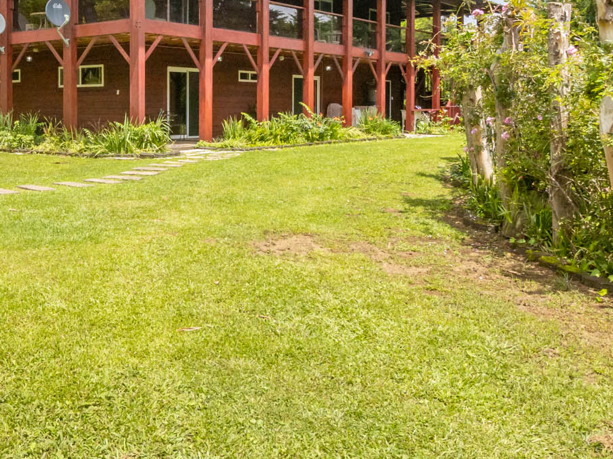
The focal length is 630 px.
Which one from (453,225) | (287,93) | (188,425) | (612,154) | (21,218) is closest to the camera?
(188,425)

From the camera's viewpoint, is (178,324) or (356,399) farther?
(178,324)

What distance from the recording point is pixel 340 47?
18392 mm

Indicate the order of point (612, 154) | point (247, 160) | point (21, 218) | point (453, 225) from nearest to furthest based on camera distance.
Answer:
point (612, 154) → point (21, 218) → point (453, 225) → point (247, 160)

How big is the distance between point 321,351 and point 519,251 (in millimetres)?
3126

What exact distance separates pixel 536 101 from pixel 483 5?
196 cm

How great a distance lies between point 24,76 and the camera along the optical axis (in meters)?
16.4

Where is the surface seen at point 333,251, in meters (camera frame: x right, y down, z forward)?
(0.15, 0.15, 5.52)

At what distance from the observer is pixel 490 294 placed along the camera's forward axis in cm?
482

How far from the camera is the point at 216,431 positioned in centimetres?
258

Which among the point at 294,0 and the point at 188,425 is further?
the point at 294,0

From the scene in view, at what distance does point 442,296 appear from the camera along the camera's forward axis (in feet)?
15.2

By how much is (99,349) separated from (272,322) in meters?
1.04

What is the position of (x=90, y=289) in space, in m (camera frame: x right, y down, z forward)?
(-1.42, 0.40, 4.01)

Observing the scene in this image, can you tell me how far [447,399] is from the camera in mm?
3136

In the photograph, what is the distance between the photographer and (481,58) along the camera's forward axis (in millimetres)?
6421

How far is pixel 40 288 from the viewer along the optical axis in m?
3.91

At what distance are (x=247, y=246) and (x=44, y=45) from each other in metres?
12.8

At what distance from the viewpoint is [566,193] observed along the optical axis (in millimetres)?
5721

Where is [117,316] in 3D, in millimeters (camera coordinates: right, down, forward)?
(-1108, 506, 3599)

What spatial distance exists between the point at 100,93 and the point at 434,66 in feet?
36.1

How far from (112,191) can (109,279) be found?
374 centimetres

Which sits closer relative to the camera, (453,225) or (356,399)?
(356,399)
